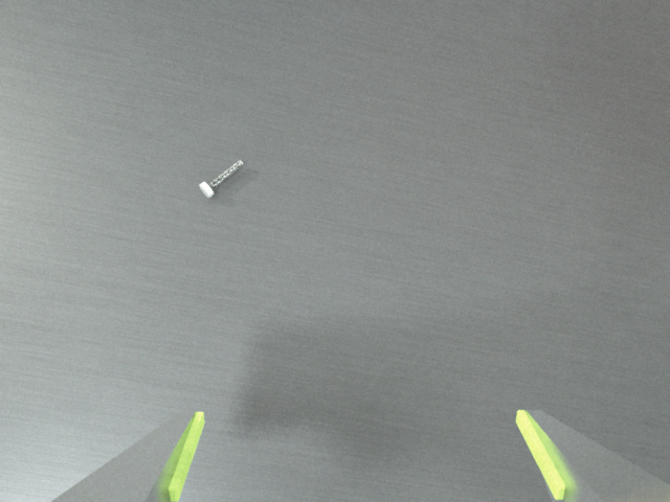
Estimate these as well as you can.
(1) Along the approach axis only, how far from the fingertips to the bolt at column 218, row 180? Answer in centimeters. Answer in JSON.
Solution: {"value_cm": 9.7}
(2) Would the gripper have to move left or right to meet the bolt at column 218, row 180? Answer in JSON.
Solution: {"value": "left"}
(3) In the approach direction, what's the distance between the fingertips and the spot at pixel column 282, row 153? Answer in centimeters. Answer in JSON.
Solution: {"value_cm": 11.5}
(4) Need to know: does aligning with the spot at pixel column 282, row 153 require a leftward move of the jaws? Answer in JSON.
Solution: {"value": true}
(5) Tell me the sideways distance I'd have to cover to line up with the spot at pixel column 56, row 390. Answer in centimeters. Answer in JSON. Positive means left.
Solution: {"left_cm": 11.8}
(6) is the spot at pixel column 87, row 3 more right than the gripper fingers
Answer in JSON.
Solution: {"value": false}
